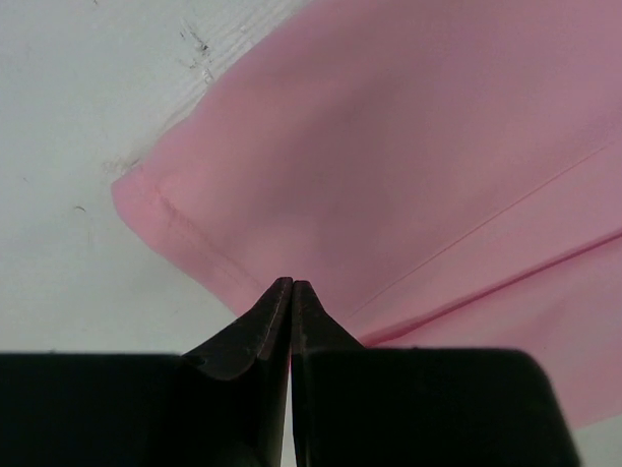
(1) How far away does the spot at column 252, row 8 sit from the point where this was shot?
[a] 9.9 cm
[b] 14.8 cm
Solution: b
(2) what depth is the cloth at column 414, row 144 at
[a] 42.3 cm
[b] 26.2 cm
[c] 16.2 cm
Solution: c
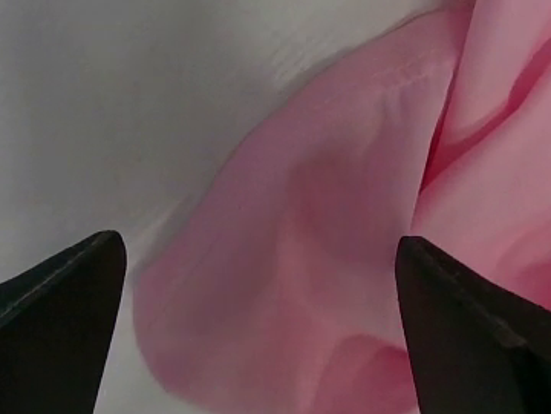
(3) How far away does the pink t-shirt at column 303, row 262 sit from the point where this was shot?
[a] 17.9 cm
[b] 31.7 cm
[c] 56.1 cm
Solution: a
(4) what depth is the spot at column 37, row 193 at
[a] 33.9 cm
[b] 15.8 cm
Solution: b
